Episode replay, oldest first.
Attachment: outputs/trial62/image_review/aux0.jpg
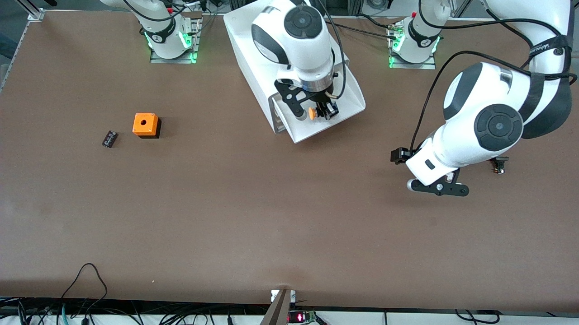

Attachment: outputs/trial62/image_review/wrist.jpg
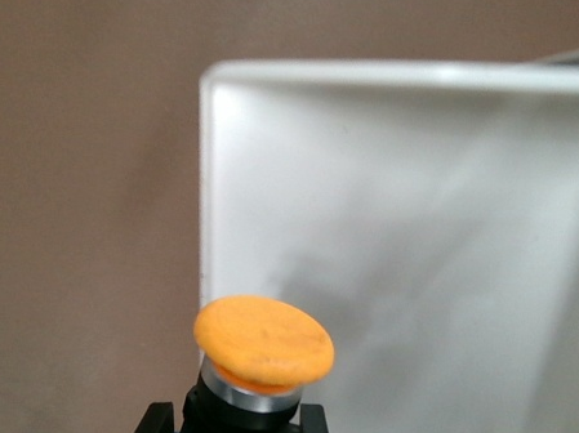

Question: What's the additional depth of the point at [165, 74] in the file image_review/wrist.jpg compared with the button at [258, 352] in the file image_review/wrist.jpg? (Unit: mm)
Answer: The gap is 274 mm.

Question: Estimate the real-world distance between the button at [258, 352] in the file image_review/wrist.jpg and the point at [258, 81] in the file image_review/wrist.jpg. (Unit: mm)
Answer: Around 105 mm.

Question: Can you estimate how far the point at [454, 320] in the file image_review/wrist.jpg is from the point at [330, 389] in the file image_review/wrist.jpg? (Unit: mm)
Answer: About 62 mm apart.

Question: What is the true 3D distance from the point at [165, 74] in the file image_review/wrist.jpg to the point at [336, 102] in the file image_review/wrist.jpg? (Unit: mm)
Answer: Just about 251 mm.

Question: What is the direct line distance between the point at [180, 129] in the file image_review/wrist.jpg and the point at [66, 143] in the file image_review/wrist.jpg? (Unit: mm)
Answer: About 100 mm, straight-line.

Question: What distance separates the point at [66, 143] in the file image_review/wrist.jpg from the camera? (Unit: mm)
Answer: The point at [66, 143] in the file image_review/wrist.jpg sits about 417 mm away.

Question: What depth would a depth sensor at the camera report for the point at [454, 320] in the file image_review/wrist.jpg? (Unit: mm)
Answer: About 201 mm.

